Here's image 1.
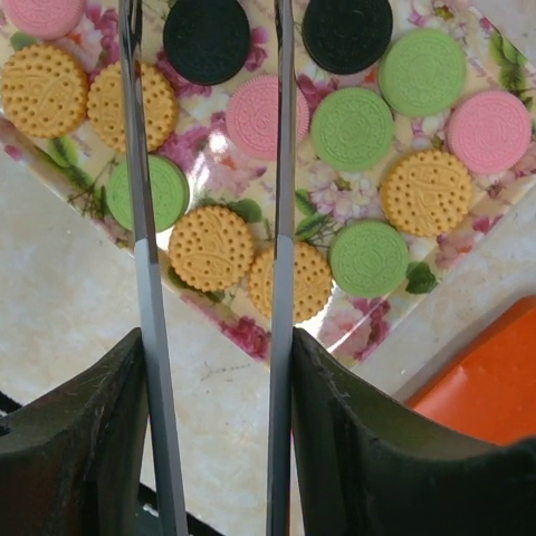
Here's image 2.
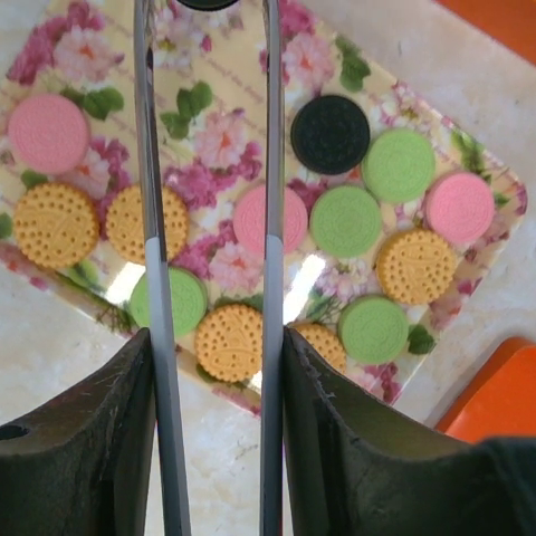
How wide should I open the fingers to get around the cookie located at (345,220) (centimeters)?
My estimate is 4.3cm.

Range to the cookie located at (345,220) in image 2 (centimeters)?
Approximately 29.2cm.

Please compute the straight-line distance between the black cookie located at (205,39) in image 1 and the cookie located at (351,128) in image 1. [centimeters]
Close to 8.9cm.

